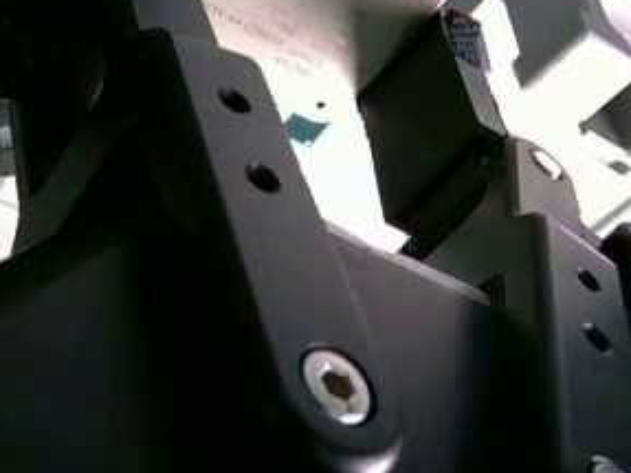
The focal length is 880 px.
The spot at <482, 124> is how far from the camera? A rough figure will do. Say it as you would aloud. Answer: Fourteen centimetres
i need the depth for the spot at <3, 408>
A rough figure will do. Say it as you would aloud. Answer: Six centimetres
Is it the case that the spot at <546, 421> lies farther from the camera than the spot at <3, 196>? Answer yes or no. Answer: No
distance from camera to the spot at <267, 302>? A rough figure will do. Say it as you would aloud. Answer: Seven centimetres
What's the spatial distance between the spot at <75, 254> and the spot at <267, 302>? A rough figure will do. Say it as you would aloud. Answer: Two centimetres
